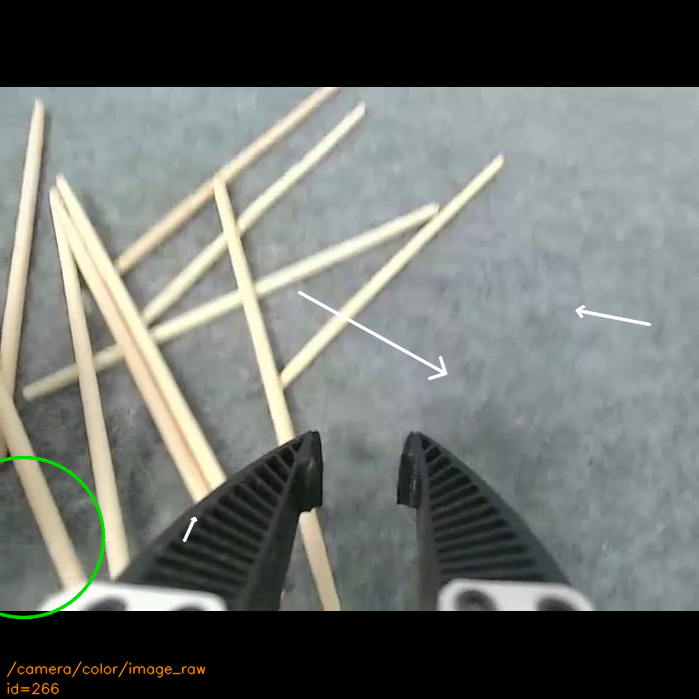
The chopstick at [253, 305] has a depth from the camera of 8.0 inches.
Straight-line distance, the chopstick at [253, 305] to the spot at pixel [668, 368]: 7.1 inches.
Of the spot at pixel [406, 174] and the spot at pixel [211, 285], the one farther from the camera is the spot at pixel [406, 174].
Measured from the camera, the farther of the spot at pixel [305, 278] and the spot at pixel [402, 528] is the spot at pixel [305, 278].
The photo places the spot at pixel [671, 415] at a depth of 8.0 inches.
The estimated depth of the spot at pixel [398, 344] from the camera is 8.1 inches.
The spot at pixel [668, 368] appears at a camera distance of 8.4 inches.
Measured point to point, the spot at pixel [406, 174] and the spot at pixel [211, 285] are 4.6 inches apart.
